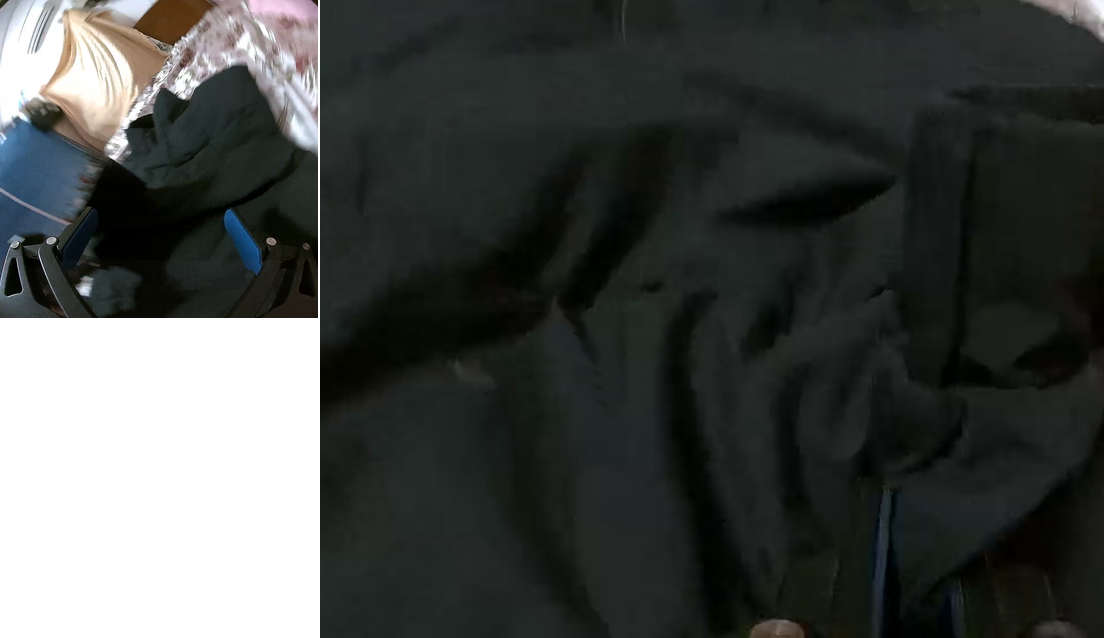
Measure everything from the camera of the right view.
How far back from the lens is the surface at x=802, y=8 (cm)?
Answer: ~31.9 centimetres
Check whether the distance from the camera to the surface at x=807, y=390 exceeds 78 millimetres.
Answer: Yep
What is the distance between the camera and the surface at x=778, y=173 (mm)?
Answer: ~201 millimetres
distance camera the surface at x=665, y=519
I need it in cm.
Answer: ~14.6 centimetres
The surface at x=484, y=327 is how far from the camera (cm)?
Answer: ~19.1 centimetres
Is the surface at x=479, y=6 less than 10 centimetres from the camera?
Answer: Nope
